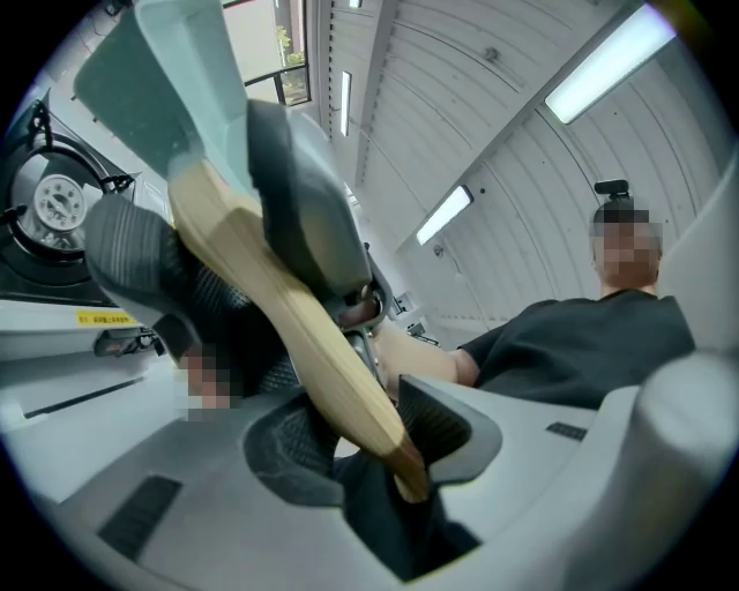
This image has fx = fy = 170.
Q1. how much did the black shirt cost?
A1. can't tell from the photo

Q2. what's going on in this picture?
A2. a fisheye view from a gripper shows its dark jaws around a long light-colored utensil, with a person in a black shirt on the right and a stove on the left.

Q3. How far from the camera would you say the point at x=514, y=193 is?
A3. 1.20 m

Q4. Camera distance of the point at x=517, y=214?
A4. 1.29 m

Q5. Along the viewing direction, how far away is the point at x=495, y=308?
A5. 2.13 m

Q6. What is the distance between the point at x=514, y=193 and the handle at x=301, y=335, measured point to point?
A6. 2.02 m

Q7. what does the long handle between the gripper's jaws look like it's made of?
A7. looks like wood

